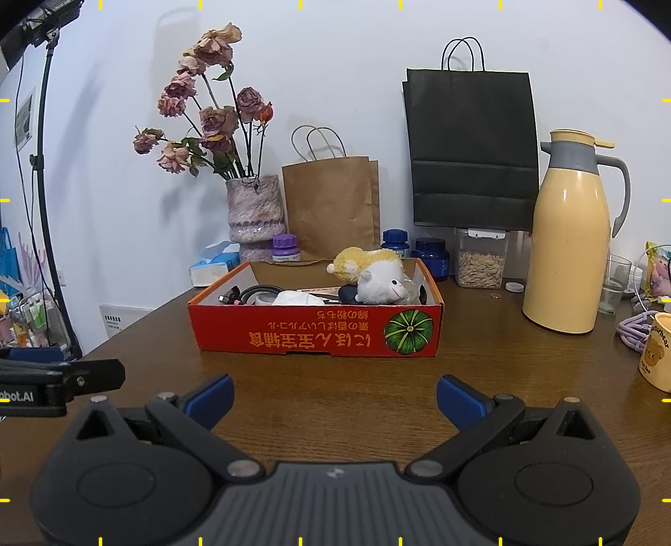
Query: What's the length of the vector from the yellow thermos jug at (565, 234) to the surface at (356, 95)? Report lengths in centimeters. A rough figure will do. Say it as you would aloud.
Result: Fifty-three centimetres
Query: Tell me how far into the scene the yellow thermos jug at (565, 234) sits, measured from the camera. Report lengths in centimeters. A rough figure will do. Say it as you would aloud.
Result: Thirty-five centimetres
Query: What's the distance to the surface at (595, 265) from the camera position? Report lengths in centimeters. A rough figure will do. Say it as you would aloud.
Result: Thirty-four centimetres
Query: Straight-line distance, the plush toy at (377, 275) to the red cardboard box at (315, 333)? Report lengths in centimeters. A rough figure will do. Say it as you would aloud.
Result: Eleven centimetres
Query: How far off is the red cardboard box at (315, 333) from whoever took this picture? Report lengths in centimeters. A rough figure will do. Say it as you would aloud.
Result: Thirty-seven centimetres
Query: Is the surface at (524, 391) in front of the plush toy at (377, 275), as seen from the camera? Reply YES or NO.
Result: YES
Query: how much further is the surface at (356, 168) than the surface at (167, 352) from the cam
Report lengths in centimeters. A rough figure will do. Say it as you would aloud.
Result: Twenty centimetres
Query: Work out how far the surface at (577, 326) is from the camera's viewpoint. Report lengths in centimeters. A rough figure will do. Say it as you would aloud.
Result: Thirty-eight centimetres
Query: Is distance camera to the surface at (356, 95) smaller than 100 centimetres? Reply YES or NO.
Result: YES
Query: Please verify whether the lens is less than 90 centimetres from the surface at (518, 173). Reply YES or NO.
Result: YES
